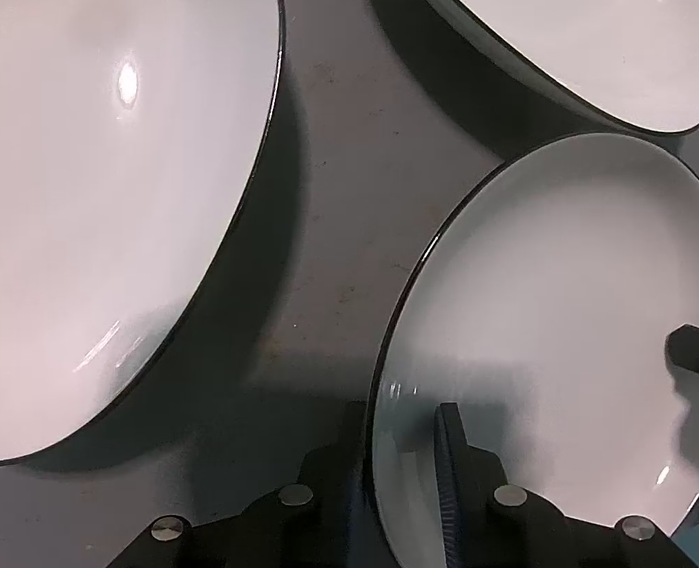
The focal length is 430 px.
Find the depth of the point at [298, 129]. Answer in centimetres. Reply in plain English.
Measured from the camera, the point at [298, 129] is 13.6 centimetres away.
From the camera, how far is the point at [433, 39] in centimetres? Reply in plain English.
From the viewpoint of this photo, the point at [433, 39] is 14.2 centimetres away.
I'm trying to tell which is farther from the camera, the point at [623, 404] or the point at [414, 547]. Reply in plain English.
Of the point at [623, 404] and the point at [414, 547], the more remote from the camera is the point at [623, 404].
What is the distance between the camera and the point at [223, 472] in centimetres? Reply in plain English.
In this image, the depth of the point at [223, 472] is roughly 13.7 centimetres.
